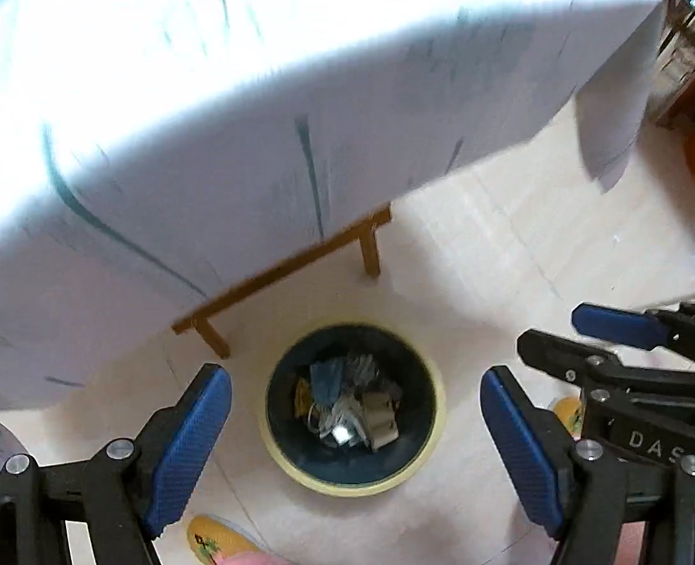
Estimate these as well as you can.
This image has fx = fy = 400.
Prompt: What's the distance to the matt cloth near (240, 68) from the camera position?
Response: 11.4 centimetres from the camera.

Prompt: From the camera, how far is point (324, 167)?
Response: That's 18.3 centimetres.

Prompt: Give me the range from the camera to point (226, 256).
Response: About 20.9 centimetres.

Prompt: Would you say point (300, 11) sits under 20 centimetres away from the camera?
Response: yep

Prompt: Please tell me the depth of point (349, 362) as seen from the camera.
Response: 65.0 centimetres from the camera.

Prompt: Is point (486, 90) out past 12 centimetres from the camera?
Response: yep

